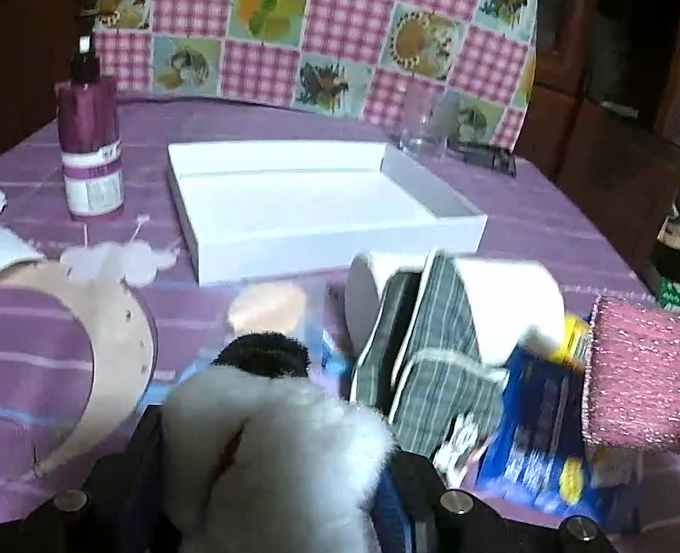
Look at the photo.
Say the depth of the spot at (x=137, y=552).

The spot at (x=137, y=552) appears at a camera distance of 6.3 cm.

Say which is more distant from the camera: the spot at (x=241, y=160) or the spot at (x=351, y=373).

Seen from the camera, of the spot at (x=241, y=160) and the spot at (x=351, y=373) the further one is the spot at (x=241, y=160).

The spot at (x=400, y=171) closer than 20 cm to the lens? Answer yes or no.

no

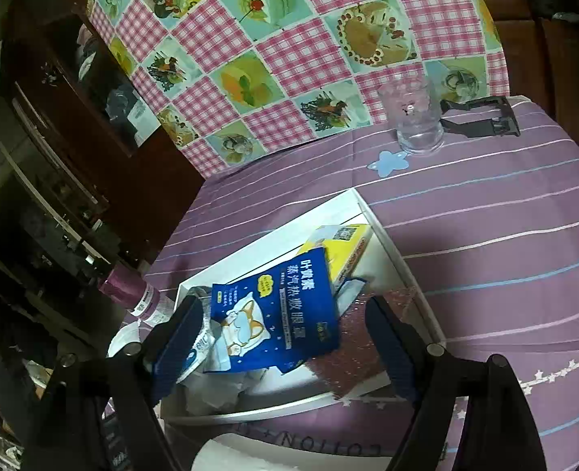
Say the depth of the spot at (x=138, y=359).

The spot at (x=138, y=359) appears at a camera distance of 6.3 cm.

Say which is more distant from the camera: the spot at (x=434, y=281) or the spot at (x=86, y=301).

Seen from the camera, of the spot at (x=434, y=281) and the spot at (x=86, y=301) the further one is the spot at (x=86, y=301).

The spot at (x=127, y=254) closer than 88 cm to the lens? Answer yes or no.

no

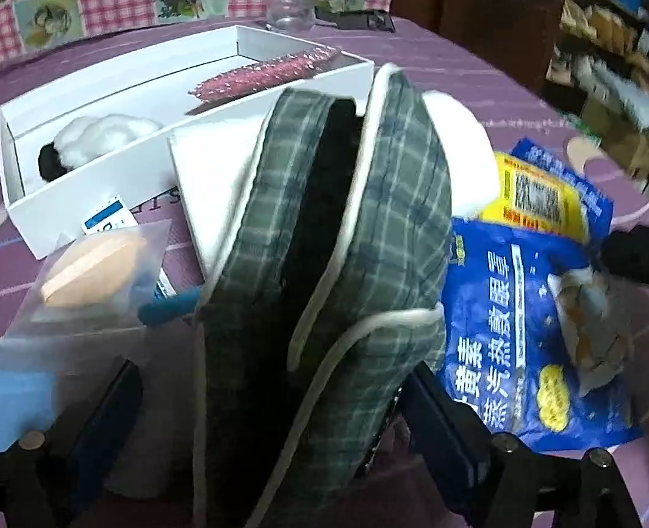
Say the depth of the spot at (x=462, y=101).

The spot at (x=462, y=101) appears at a camera distance of 32.2 cm.

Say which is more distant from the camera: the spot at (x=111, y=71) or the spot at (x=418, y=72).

Seen from the camera, of the spot at (x=111, y=71) and the spot at (x=418, y=72) the further one is the spot at (x=418, y=72).

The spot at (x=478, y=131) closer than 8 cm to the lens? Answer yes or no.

no

